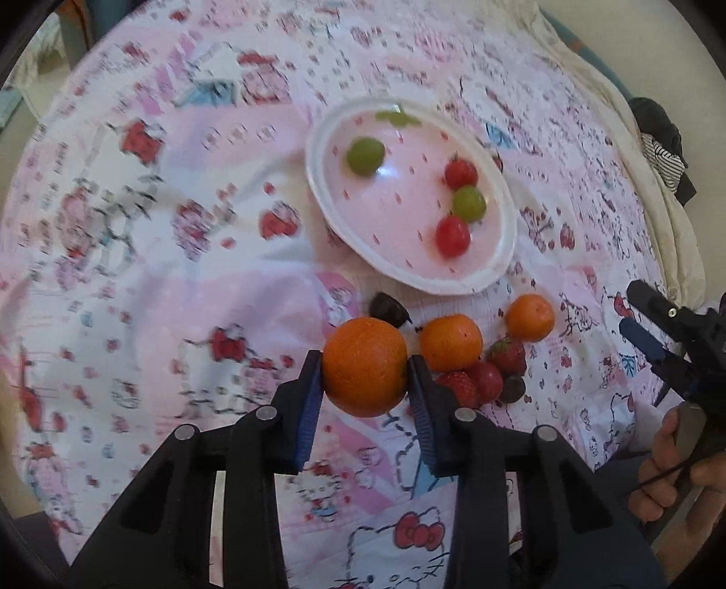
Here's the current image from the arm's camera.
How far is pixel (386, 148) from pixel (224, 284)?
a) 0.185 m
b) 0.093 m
a
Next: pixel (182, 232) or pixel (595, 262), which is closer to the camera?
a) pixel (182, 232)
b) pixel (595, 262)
a
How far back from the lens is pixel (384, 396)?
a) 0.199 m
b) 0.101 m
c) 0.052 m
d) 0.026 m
b
